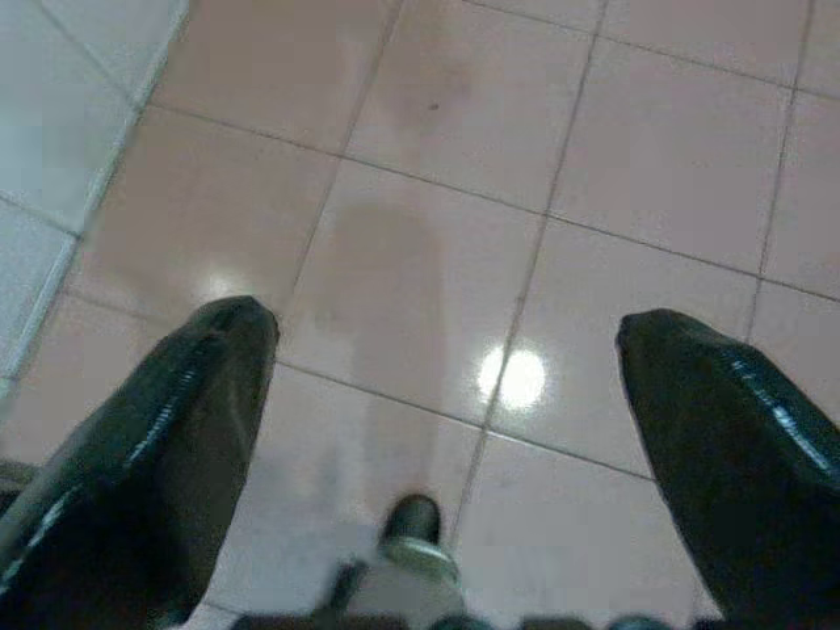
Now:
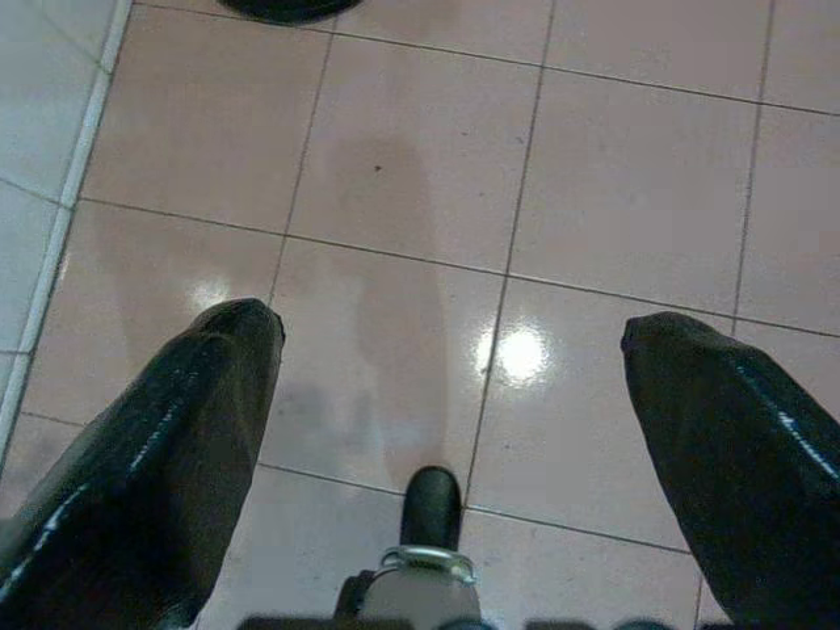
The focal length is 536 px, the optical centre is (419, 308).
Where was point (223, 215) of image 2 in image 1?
[270, 113]
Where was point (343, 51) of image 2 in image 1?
out of view
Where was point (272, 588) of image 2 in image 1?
[278, 467]
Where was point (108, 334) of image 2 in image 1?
[144, 209]
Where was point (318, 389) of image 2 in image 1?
[344, 281]
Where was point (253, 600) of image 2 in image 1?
[258, 477]
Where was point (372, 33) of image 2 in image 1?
out of view
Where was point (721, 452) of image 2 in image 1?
on the gripper
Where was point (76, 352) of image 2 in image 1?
[111, 223]
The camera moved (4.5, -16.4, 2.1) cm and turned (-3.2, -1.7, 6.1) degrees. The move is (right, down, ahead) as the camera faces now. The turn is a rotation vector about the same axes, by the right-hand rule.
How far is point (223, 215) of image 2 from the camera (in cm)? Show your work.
In image 1: (270, 113)
Lens distortion: small
With the camera's turn undone = (270, 113) rotated by (3.2, 1.7, -6.1) degrees = (262, 97)
Parallax in y = 97 - 215 = -118 px
Pixels from centre = 97 - 308 = -211 px
Depth = (focal length · move down - pixels from centre · move ahead) / parallax = (536 · (-16.4) - (-211) · 2.1) / (-118) = (-8790.4 - (-443.1)) / (-118) = -8347.3 / (-118) = 70.7 cm
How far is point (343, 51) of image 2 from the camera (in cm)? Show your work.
In image 1: out of view, so can't triangulate
Depth by eye ≈ 72.5 cm
